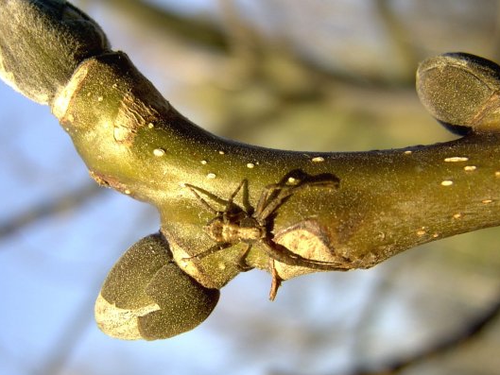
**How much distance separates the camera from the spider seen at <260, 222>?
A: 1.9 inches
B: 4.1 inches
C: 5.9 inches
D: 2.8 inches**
D

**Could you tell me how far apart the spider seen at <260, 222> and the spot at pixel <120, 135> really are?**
0.5 inches

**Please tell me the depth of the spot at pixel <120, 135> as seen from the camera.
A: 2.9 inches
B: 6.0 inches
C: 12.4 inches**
A

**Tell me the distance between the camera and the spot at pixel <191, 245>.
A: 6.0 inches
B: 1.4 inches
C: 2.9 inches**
C

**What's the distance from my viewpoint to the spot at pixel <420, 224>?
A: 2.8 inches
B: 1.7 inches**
A

